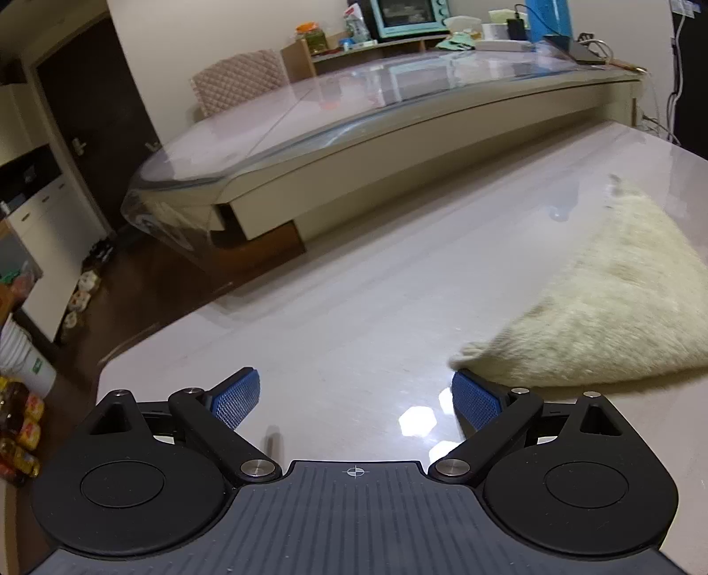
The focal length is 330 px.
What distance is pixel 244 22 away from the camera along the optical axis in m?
1.170

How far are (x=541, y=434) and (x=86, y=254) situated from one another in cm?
319.1

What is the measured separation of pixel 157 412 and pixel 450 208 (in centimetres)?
28.1

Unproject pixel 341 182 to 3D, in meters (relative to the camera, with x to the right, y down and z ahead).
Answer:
(-0.012, -0.096, 0.285)

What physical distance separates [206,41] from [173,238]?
152.3 centimetres

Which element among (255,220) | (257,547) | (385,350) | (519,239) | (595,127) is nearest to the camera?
(257,547)

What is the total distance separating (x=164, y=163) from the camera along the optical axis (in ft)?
1.293

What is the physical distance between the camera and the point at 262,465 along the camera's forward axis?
0.061 meters

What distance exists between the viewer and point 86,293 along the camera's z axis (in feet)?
6.012

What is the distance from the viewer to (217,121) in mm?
584

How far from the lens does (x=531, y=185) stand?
29.0cm

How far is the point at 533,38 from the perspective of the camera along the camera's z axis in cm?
58.4

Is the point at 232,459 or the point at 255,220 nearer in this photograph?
the point at 232,459

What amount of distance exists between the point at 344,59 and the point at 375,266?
1.494 m

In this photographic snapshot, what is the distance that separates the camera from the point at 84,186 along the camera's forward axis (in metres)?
2.298

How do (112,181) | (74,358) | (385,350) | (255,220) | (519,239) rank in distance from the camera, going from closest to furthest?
(385,350) → (519,239) → (255,220) → (74,358) → (112,181)

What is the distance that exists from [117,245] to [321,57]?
2508 millimetres

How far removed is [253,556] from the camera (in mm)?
35

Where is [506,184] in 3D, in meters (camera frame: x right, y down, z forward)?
(0.155, -0.109, 0.301)

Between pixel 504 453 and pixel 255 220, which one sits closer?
pixel 504 453

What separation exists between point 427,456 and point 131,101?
3330 millimetres

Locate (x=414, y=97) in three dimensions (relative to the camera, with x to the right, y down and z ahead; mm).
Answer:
(59, -191, 283)

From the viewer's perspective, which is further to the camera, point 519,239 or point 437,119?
point 437,119
